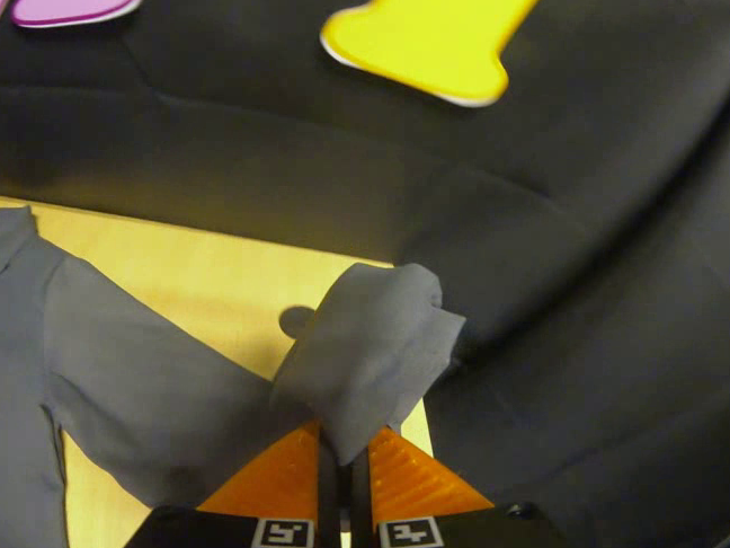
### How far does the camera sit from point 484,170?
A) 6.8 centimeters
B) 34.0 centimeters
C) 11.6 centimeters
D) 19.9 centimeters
B

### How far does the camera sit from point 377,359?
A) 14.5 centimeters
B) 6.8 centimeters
A

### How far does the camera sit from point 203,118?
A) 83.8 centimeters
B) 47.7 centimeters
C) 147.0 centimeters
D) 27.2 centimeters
D

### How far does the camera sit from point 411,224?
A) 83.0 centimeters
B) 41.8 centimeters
B

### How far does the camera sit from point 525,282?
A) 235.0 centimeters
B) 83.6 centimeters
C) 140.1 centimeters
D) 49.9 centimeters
D

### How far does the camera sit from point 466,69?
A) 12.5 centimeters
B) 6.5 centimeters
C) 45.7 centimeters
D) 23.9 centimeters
D

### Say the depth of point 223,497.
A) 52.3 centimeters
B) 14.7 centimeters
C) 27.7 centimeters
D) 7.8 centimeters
D

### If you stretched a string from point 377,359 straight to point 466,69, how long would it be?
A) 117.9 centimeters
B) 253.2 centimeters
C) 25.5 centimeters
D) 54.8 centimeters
C

